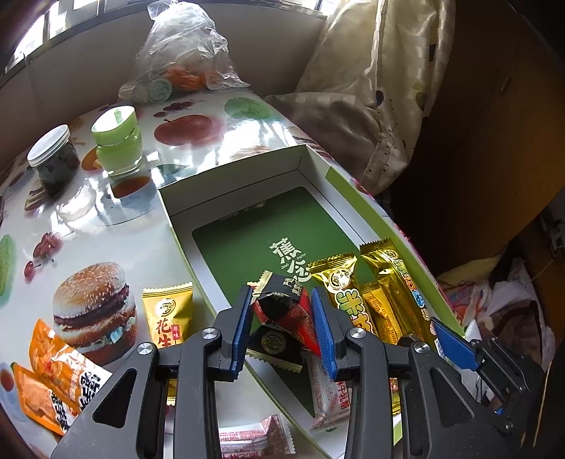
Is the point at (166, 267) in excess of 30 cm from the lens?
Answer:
no
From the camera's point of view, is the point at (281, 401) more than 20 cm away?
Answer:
no
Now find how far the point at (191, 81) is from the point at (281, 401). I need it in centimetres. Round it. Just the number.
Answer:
45
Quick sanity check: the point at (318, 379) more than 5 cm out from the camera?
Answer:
yes
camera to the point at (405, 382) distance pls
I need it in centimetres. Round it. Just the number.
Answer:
6
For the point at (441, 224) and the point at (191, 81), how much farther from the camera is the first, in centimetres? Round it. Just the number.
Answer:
39
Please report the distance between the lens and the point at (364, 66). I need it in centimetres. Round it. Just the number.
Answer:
42
